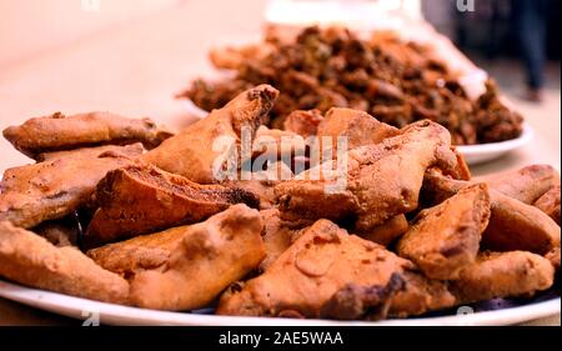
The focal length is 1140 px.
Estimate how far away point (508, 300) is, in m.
0.533
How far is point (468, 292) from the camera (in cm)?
52.1
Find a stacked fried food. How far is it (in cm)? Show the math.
Pixel: (360, 83)
Edges: (212, 60), (520, 115)
Apparent span = √((520 - 212)² + (115 - 60)²) = 313 px
Real span ≈ 24.0 cm
Depth = focal length × real span / apparent span = 1140 × 24.0 / 313 = 87.4 cm
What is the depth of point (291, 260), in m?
0.524
